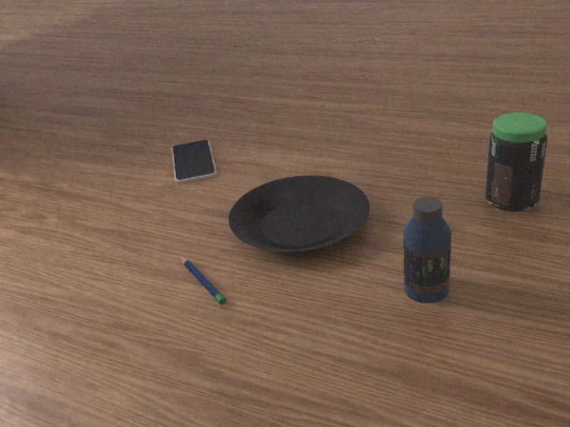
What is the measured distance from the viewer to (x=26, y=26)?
2.117 meters

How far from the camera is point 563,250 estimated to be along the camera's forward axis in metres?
0.708

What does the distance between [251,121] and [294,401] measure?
69.3 cm

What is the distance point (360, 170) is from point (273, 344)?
1.280 ft

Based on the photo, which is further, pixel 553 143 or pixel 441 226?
pixel 553 143

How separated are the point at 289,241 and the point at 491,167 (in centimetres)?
28.3

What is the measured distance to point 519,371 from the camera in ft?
1.851

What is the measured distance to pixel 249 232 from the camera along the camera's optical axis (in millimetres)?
800

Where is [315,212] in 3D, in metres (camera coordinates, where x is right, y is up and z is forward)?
(0.043, 0.002, 0.837)

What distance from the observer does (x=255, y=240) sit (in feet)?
2.544

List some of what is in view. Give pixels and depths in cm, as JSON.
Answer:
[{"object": "phone", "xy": [193, 162], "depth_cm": 100.8}, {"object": "plate", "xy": [298, 213], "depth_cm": 83.9}, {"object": "pencil", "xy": [204, 281], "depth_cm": 72.4}, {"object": "jar", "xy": [516, 161], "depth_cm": 74.4}]

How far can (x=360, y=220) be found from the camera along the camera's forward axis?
0.774m

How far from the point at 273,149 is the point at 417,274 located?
0.460 m

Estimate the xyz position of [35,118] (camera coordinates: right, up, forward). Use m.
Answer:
(-0.550, 0.210, 1.305)

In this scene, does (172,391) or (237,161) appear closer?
(172,391)

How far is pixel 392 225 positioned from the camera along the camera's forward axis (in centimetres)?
79.4

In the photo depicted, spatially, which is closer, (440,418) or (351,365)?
(440,418)

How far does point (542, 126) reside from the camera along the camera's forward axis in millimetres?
733
